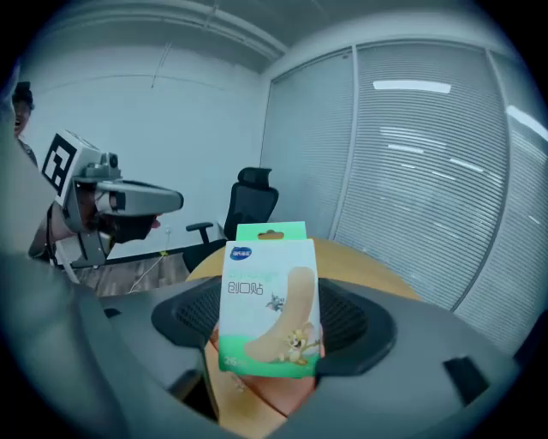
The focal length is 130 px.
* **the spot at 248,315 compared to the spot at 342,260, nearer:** the spot at 248,315
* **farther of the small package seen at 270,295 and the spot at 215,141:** the spot at 215,141
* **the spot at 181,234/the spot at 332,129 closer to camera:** the spot at 332,129
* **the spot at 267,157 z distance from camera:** 1.497 meters
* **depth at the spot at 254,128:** 1.541 meters
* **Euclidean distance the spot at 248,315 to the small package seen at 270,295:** 0.019 meters
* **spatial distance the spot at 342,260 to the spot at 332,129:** 0.961 meters
